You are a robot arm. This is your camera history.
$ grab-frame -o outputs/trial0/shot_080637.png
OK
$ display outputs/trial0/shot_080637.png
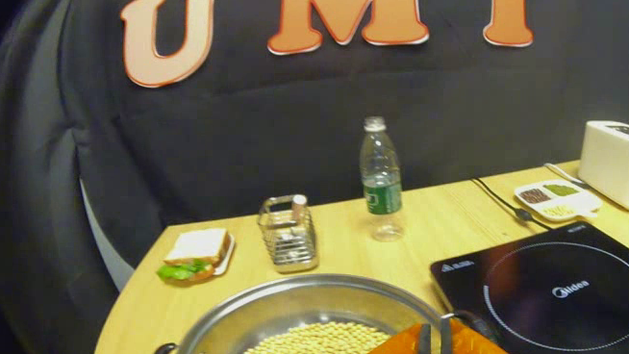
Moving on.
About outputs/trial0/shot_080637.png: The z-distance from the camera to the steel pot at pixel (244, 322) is 32.6 centimetres.
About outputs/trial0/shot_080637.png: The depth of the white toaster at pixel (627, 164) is 33.6 centimetres.
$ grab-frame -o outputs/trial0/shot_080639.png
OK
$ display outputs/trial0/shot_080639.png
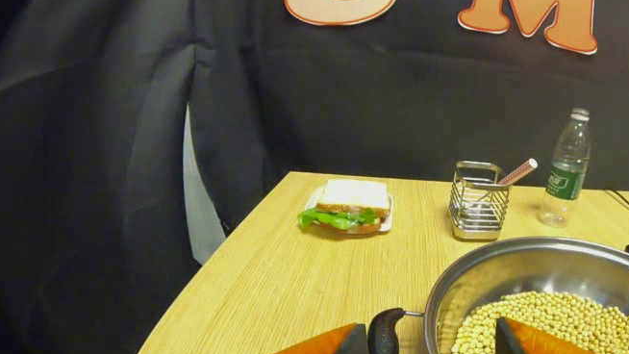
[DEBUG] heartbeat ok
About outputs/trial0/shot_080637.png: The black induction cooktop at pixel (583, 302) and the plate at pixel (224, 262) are 55.0 centimetres apart.
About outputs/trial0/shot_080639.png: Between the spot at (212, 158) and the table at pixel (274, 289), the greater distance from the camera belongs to the spot at (212, 158).
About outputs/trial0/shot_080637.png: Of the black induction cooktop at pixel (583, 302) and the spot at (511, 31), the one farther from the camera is the spot at (511, 31).
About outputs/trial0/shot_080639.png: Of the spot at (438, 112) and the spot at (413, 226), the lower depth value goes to the spot at (413, 226).
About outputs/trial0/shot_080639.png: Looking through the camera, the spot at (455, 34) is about 57.5 centimetres away.
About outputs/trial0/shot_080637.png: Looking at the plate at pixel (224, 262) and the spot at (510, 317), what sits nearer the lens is the spot at (510, 317).
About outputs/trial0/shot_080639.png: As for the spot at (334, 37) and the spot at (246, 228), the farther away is the spot at (334, 37).
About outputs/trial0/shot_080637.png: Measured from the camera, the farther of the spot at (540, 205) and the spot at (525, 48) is the spot at (525, 48).
